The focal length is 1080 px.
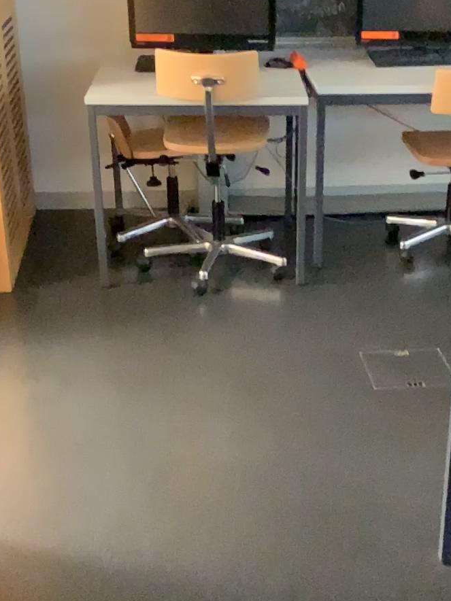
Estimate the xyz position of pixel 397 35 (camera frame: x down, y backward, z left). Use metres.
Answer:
(-1.12, -4.58, -0.73)

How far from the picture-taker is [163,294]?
4171mm

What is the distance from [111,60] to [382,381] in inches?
91.1

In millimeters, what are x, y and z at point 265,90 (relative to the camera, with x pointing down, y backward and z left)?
(-774, -4054, -149)

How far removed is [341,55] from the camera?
450 cm

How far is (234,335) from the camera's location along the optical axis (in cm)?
381

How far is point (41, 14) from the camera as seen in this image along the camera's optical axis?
4.79m

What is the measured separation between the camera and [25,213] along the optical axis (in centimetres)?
454

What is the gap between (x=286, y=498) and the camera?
281 centimetres

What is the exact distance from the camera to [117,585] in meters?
2.48

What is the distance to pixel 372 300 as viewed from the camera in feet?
13.5

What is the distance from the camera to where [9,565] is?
8.42 ft

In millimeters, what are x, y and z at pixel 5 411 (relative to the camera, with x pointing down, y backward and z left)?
(335, -3278, 658)
